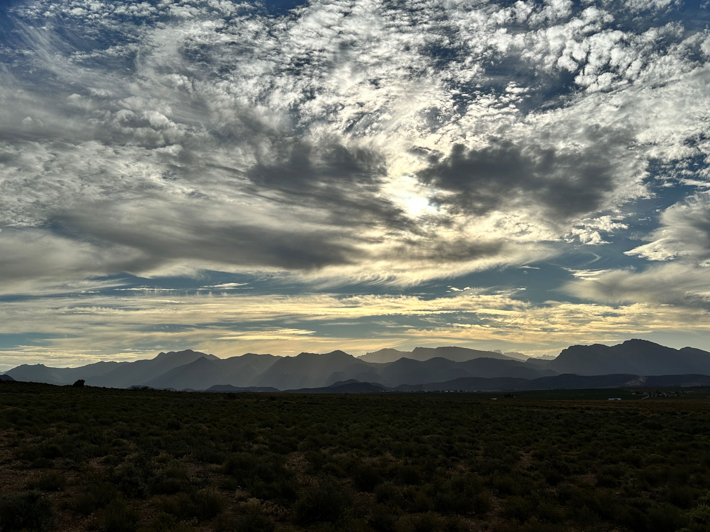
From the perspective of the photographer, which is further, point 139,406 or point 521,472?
point 139,406

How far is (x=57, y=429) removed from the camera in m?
22.8

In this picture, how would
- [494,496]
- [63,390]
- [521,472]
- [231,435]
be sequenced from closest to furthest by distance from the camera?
1. [494,496]
2. [521,472]
3. [231,435]
4. [63,390]

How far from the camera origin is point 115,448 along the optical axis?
62.8 feet

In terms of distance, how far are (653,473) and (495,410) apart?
130ft

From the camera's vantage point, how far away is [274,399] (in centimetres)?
6944

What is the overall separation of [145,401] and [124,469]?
36399mm

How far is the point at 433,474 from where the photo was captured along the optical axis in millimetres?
17438

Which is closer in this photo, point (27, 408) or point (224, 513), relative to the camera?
point (224, 513)

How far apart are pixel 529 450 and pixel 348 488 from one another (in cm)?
1465

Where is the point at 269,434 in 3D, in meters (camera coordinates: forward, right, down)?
(25.95, -5.53, 10.89)

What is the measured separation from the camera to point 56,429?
2288cm

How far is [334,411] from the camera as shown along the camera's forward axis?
144 ft

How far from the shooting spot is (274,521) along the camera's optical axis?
1209 cm

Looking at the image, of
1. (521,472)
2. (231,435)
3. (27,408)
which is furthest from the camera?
(27,408)

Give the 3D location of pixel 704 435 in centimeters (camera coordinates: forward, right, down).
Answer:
(3031, 2629, 1280)

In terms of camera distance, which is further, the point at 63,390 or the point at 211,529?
the point at 63,390

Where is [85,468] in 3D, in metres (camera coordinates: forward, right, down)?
(15.38, -10.30, 7.72)

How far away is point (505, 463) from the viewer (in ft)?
66.4

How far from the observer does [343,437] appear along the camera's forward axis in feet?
85.4

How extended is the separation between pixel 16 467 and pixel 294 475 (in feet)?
34.8

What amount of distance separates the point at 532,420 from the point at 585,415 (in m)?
13.9

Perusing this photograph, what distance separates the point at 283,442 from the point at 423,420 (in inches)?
740
